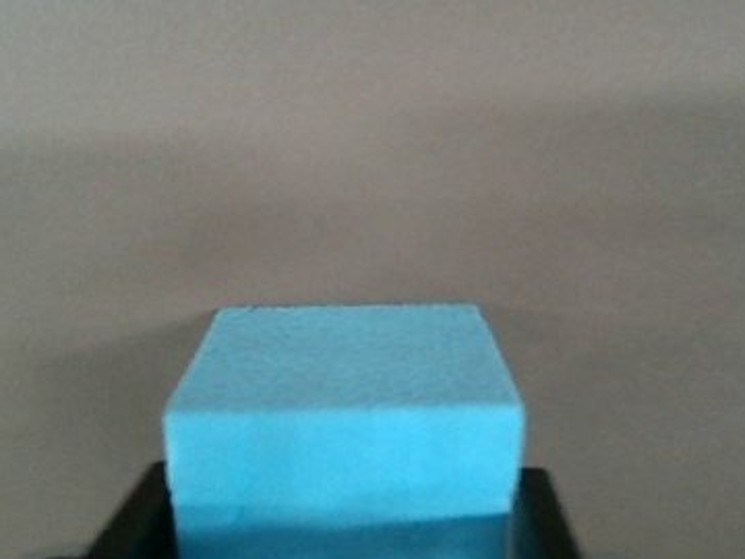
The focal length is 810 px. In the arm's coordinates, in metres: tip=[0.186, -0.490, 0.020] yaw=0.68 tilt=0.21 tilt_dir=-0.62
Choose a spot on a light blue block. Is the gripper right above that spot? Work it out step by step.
Light blue block: pixel (344, 437)
Going straight down, the gripper lands at: (349, 527)
Error right in the image ≈ 0.000 m
Error up in the image ≈ 0.031 m
Image right, in the arm's axes = (cos(yaw), sin(yaw)) = (cos(0.68), sin(0.68)) = (0.778, 0.629)
Image up, in the arm's axes = (-sin(yaw), cos(yaw)) = (-0.629, 0.778)
Move = error right × image right + error up × image up = 0.000 × (0.778, 0.629) + 0.031 × (-0.629, 0.778) = (-0.019, 0.024) m
New position = tip + move = (0.186, -0.490) + (-0.019, 0.024) = (0.167, -0.466) m
Distance to move = √((-0.019)² + 0.024²) = 0.031 m
Lined up (within 0.02 m)? 0.031 ≥ 0.02, so no
